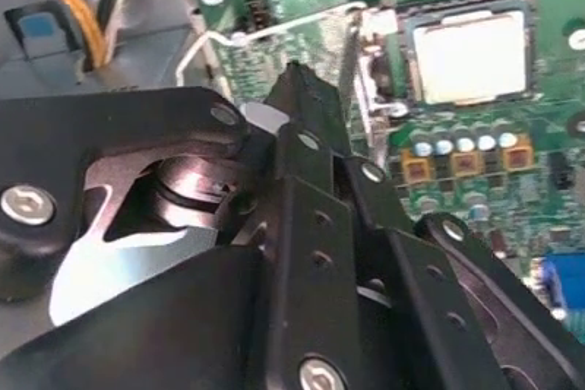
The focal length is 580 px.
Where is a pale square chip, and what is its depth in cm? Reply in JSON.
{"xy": [470, 56], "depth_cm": 19.0}
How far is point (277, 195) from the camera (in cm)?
10.0
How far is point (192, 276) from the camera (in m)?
0.081
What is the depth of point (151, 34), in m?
0.224
